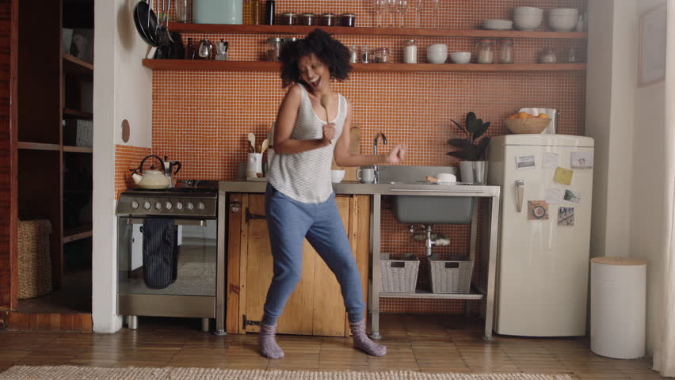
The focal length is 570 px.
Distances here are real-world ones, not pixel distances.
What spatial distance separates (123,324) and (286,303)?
3.25 ft

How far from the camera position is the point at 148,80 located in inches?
145

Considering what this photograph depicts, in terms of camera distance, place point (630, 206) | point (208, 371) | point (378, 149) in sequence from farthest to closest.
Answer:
point (378, 149) > point (630, 206) > point (208, 371)

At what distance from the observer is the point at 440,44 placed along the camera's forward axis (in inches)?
141

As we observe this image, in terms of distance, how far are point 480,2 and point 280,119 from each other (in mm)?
1858

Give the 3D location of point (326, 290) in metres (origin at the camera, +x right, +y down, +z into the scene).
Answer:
(-0.06, 0.55, 3.13)

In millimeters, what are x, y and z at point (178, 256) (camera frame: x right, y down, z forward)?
(-869, 366, 3125)

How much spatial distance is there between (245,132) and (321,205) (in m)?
1.24

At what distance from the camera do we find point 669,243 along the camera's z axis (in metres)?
2.61

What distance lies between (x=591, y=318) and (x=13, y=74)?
3.34 metres

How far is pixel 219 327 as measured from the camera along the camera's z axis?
317 centimetres

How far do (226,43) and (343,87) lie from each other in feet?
2.62

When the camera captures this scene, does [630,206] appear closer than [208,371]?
No

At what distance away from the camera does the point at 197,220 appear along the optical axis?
311cm

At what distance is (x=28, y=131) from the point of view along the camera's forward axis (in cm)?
397

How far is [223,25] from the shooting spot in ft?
11.6

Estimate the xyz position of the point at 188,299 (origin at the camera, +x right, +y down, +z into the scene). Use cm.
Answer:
(-83, 61, 319)

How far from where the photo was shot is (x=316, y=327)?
3.14 metres

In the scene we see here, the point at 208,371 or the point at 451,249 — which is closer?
the point at 208,371

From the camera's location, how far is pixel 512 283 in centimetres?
321

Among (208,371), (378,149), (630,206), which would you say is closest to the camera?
(208,371)

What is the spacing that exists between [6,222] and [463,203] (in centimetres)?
250
